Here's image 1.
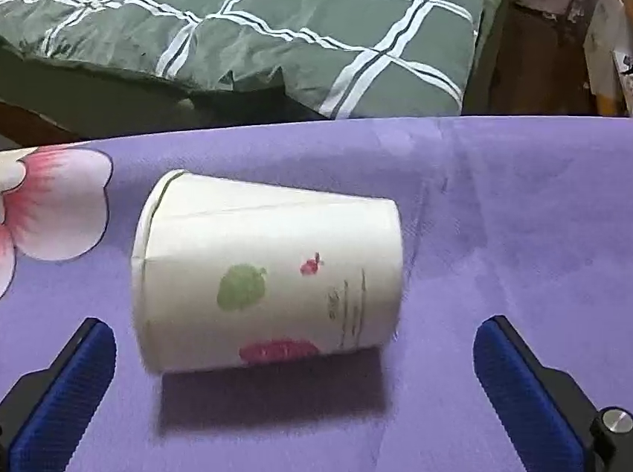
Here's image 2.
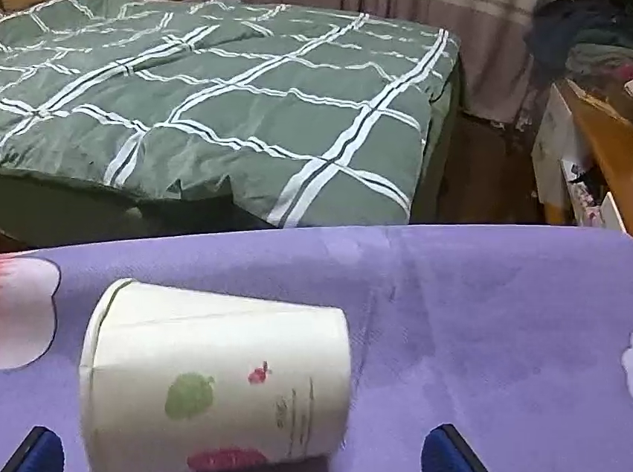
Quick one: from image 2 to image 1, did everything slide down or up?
Up

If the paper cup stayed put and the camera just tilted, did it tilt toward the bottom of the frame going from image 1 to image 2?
No

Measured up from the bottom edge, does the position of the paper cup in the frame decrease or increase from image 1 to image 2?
Decrease

